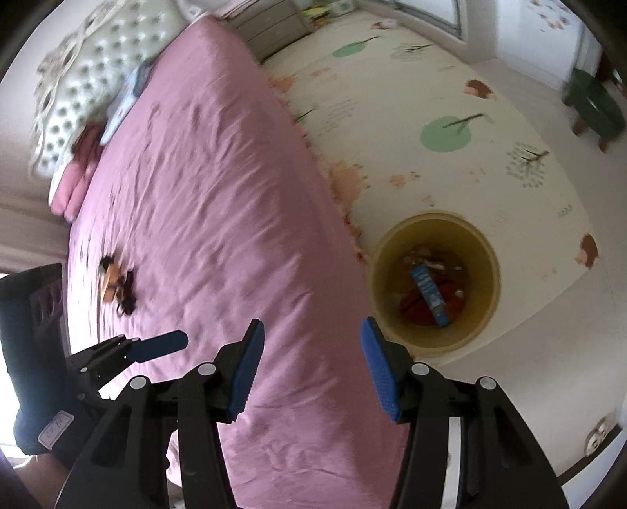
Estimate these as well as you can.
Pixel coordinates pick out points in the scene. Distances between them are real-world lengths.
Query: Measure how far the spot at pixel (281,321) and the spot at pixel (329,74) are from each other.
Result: roughly 116.9 cm
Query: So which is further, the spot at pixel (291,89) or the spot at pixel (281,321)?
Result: the spot at pixel (291,89)
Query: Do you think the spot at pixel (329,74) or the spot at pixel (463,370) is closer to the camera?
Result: the spot at pixel (463,370)
